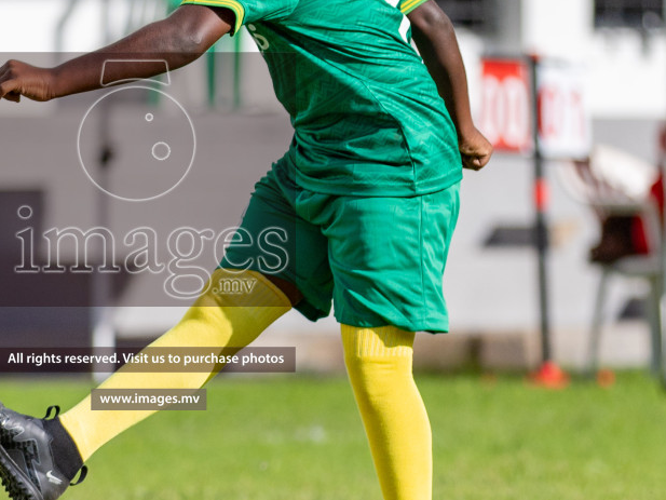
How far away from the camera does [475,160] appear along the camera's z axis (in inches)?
355

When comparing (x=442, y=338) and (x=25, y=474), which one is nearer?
(x=25, y=474)

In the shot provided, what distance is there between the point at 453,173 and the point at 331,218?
0.33m

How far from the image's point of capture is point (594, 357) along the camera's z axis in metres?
21.0

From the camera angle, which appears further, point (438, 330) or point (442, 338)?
point (442, 338)

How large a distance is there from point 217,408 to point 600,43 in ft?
33.6

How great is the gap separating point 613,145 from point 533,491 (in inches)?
468

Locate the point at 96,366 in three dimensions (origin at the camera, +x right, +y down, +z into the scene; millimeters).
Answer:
(-1140, 563, 19033)

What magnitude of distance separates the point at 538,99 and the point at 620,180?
2.40 ft

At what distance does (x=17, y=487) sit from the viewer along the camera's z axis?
8176mm

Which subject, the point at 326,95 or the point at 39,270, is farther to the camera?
the point at 39,270

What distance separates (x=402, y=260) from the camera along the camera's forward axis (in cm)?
848

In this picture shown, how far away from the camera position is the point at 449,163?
8.72 metres

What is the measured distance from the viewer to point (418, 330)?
8621 mm

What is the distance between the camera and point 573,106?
817 inches

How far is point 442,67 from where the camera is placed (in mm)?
8879

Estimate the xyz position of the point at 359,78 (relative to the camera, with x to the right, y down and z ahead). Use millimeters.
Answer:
(58, -368, 8487)

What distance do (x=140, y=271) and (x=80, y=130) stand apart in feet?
5.94

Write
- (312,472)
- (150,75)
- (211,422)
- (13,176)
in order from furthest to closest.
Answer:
(13,176) → (211,422) → (312,472) → (150,75)

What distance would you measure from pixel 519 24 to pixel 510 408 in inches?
381

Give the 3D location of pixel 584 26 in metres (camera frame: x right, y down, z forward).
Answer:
(1.75, -1.55, 27.58)

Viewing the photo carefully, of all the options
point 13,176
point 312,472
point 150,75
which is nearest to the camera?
point 150,75

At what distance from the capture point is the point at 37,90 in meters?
7.34
